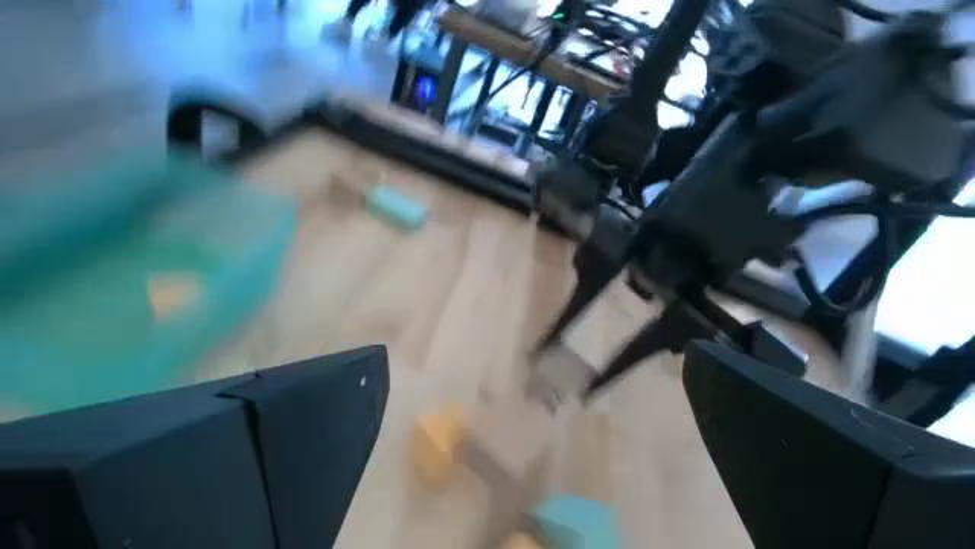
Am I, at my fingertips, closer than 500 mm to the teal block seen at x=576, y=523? yes
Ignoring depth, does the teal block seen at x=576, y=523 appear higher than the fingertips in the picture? no
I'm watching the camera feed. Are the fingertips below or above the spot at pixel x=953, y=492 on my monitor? above
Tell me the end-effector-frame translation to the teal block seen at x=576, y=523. right 39 mm / down 177 mm / forward 125 mm
